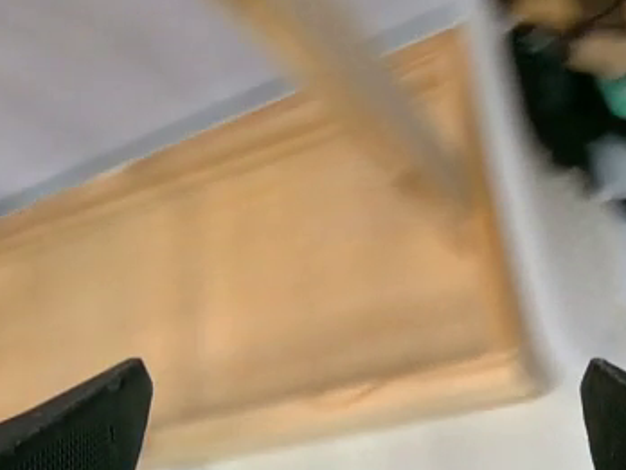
1. which is nearer, the surface at [247, 186] or the surface at [324, 341]
(A) the surface at [324, 341] (B) the surface at [247, 186]
A
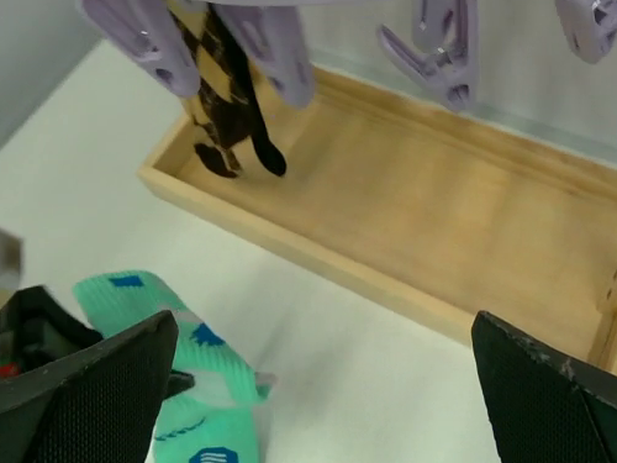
2. which is nearer, the surface at [321, 331] or the surface at [212, 447]
(A) the surface at [212, 447] (B) the surface at [321, 331]
A
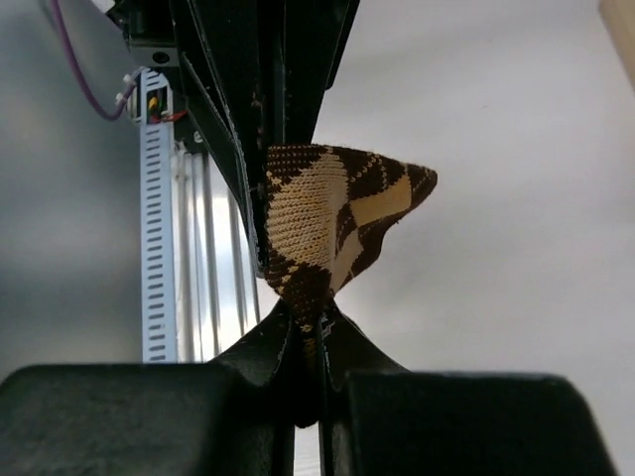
3. which is nearer, the surface at [190, 233] or the surface at [570, 318]
(A) the surface at [570, 318] (B) the surface at [190, 233]
A
